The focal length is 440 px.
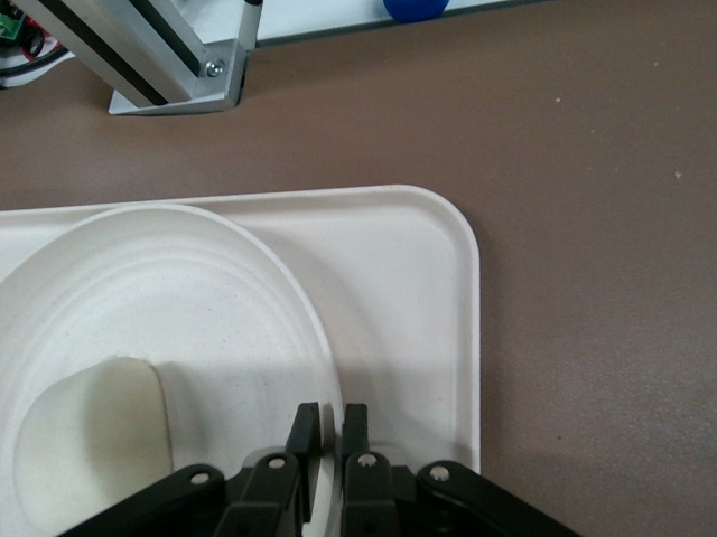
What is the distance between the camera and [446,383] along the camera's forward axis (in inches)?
6.42

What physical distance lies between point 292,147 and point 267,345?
0.101 meters

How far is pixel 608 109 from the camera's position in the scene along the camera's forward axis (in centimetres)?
18.1

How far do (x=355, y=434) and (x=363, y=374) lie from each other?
0.038 metres

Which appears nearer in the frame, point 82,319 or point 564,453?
point 564,453

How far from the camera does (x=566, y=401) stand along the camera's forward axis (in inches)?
6.05

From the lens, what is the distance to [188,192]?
226mm

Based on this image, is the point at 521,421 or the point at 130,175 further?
the point at 130,175

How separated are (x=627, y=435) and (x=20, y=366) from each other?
26.1 cm

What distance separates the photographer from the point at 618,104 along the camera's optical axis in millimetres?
181

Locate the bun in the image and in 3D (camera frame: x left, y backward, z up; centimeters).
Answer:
(96, 432), at (9.2, -14.9, -5.6)

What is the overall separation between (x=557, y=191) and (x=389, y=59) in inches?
4.27

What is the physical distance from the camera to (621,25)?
0.192 metres

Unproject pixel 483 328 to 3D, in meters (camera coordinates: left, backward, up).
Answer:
(-0.048, -0.169, -0.023)

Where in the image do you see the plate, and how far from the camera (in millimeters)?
[168, 291], 201 millimeters

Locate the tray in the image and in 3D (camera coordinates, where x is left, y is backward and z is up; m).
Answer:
[403,291], at (-0.017, -0.178, -0.009)

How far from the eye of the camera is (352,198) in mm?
188

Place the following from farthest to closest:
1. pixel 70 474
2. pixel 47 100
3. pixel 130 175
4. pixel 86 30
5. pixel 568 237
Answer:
pixel 47 100, pixel 130 175, pixel 86 30, pixel 568 237, pixel 70 474

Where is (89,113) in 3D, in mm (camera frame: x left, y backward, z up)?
(167, -264, 96)

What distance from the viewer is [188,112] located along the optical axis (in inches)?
9.44
